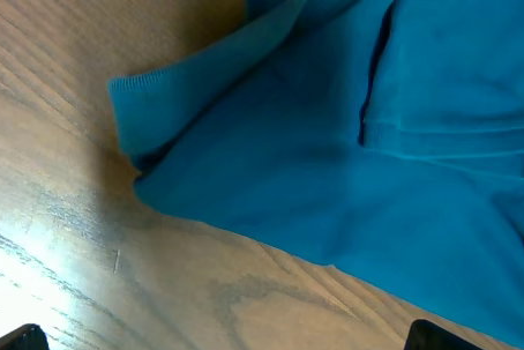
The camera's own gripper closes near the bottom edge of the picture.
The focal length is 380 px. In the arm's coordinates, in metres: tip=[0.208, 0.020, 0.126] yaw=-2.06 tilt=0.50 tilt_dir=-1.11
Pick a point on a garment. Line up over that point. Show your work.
Garment: at (362, 134)
Spot straight below the gripper: (147, 250)
Error right in the picture ≈ 0.140 m
Error up in the picture ≈ 0.076 m
Picture right, in the arm's axes = (cos(yaw), sin(yaw)) = (cos(-2.06), sin(-2.06)) = (-0.470, -0.883)
Picture up, in the arm's axes = (-sin(yaw), cos(yaw)) = (0.883, -0.470)
Move = error right × picture right + error up × picture up = 0.140 × (-0.470, -0.883) + 0.076 × (0.883, -0.470) = (0.001, -0.159) m
New position = tip + move = (0.208, 0.020) + (0.001, -0.159) = (0.209, -0.139) m
Distance to move = √(0.001² + (-0.159)²) = 0.159 m
Lined up to begin with (within 0.02 m)? 0.159 ≥ 0.02, so no
